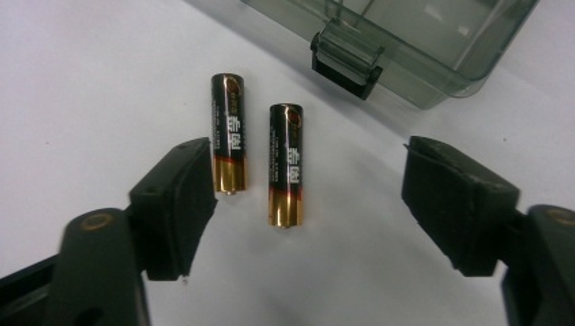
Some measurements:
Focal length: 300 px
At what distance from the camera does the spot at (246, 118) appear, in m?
Approximately 0.132 meters.
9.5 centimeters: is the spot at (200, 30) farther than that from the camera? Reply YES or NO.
YES.
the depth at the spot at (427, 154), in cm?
Approximately 8.6 centimeters.
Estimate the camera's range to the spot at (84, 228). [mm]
Approximately 65 millimeters.
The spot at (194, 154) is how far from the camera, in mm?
Approximately 86 millimeters.
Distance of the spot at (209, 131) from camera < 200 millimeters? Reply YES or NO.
YES.
